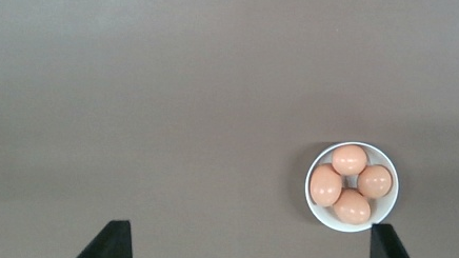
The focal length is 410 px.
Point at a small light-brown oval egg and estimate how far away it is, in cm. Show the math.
Pixel: (353, 207)
Opposite edges: (340, 197), (365, 221)
Apparent span = sqrt((365 - 340)^2 + (221 - 197)^2) = 35 px
Actual span: about 4.3 cm
Depth = focal length * actual span / apparent span = 410 * 4.3 / 35 = 50.4 cm
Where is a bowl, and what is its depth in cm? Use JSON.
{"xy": [380, 207], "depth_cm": 52.8}
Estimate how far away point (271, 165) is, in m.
0.56
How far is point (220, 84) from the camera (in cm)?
54.6
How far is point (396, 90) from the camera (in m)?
0.55
